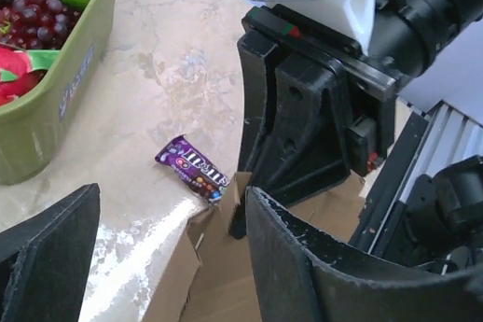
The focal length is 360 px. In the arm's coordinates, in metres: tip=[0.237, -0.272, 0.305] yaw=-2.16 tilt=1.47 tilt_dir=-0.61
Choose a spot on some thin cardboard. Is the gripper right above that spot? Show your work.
Thin cardboard: pixel (192, 284)
Where the gripper would land: (138, 317)
Error right in the picture: about 0.021 m
Error up in the picture: about -0.019 m (measured in the arm's xy plane; from this camera angle, the point appears above the landing spot)
Picture right, in the arm's axes = (cos(yaw), sin(yaw)) = (cos(-2.16), sin(-2.16)) = (-0.556, -0.831)
Picture up, in the arm's axes = (-sin(yaw), cos(yaw)) = (0.831, -0.556)
Move = error right * picture right + error up * picture up = 0.021 * (-0.556, -0.831) + (-0.019) * (0.831, -0.556) = (-0.027, -0.007) m
Target = tip + move = (0.237, -0.272) + (-0.027, -0.007) = (0.210, -0.279) m
Distance to move = sqrt((-0.027)^2 + (-0.007)^2) = 0.028 m
Lined up (within 0.02 m)? 0.028 >= 0.02, so no
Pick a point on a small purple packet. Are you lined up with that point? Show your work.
Small purple packet: pixel (192, 167)
Where the gripper would land: (138, 317)
Error right in the picture: about 0.056 m
Error up in the picture: about 0.174 m
Picture right, in the arm's axes = (cos(yaw), sin(yaw)) = (cos(-2.16), sin(-2.16)) = (-0.556, -0.831)
Picture up, in the arm's axes = (-sin(yaw), cos(yaw)) = (0.831, -0.556)
Move = error right * picture right + error up * picture up = 0.056 * (-0.556, -0.831) + 0.174 * (0.831, -0.556) = (0.113, -0.143) m
Target = tip + move = (0.237, -0.272) + (0.113, -0.143) = (0.350, -0.415) m
Distance to move = sqrt(0.113^2 + (-0.143)^2) = 0.182 m
Lined up (within 0.02 m)? 0.182 >= 0.02, so no
